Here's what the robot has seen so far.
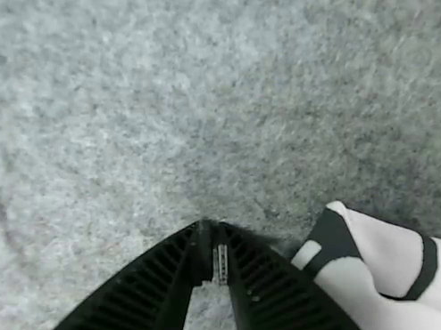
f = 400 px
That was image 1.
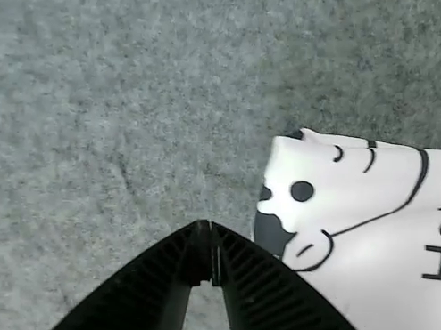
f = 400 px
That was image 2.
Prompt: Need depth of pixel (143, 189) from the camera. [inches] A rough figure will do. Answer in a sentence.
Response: The distance between the camera and pixel (143, 189) comes out to 8 inches.

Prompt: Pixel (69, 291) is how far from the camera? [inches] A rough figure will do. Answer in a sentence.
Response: In this image, the depth of pixel (69, 291) is roughly 8 inches.

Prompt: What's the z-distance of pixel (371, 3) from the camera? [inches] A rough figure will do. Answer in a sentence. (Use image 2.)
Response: The distance from the camera to pixel (371, 3) is 7 inches.

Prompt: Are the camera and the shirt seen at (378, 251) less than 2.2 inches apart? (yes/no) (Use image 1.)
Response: no

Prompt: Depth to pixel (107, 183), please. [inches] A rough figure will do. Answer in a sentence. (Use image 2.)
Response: Pixel (107, 183) has a depth from the camera of 8 inches.

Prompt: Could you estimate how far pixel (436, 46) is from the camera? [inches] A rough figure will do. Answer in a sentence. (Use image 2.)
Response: The photo places pixel (436, 46) at a depth of 7 inches.

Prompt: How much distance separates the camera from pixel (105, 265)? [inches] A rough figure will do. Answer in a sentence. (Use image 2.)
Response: The depth of pixel (105, 265) is 8 inches.

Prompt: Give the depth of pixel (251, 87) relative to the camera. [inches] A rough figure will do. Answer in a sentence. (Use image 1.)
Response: The depth of pixel (251, 87) is 4 inches.

